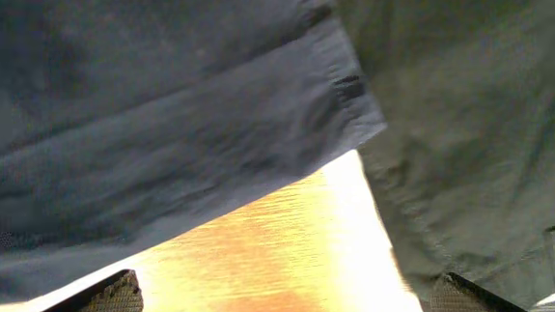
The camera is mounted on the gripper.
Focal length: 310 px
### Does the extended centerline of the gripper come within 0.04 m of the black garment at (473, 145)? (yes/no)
no

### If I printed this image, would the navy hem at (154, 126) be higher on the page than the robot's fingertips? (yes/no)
yes

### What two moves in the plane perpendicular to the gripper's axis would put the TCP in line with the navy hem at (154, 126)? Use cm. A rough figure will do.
left 7 cm and up 2 cm

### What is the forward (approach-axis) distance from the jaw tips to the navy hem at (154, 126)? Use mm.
96 mm

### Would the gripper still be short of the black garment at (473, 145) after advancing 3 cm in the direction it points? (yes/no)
yes

